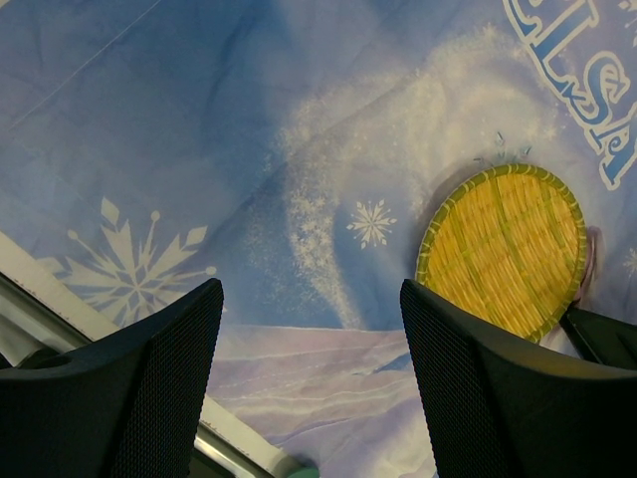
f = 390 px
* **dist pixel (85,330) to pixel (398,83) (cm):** 30.0
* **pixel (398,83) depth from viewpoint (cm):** 30.5
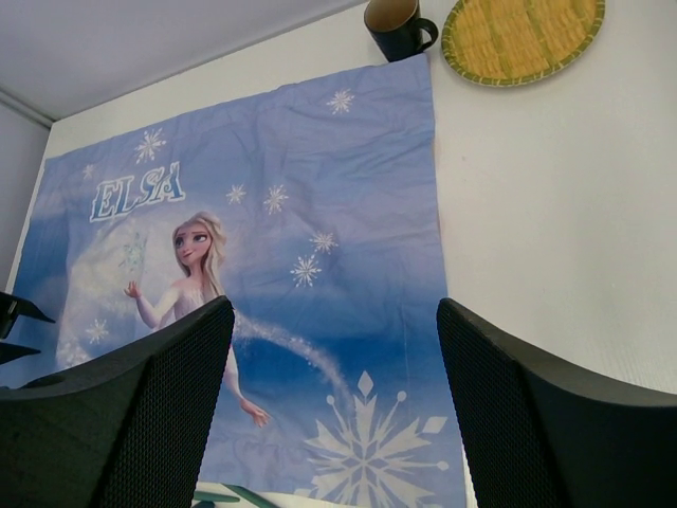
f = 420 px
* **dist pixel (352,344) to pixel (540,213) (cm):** 24.6
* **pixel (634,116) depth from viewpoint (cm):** 42.4
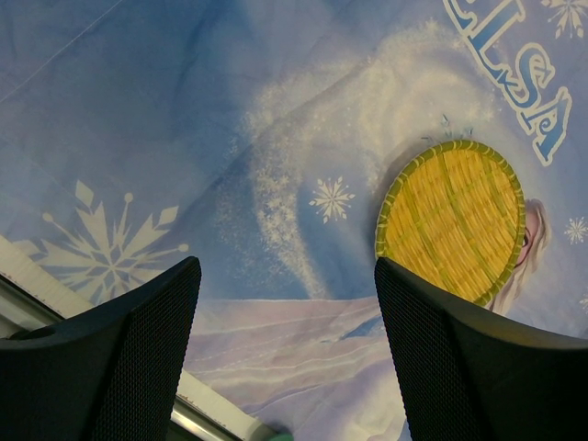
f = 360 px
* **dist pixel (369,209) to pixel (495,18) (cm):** 22.9
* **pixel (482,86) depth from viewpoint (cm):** 35.5
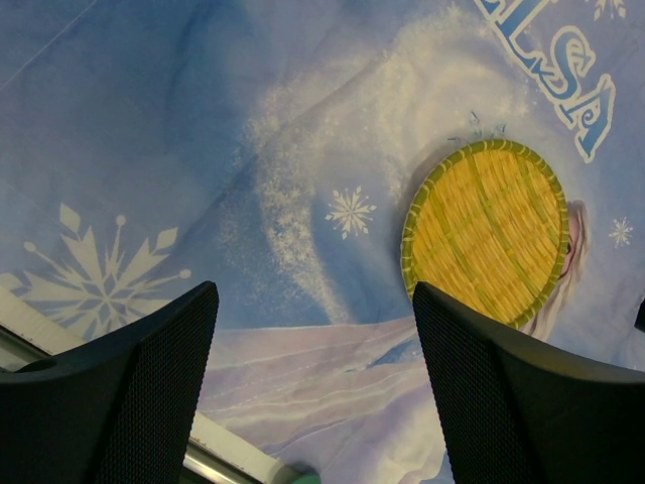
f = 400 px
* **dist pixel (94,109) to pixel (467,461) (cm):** 27.3
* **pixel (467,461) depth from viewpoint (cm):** 10.0
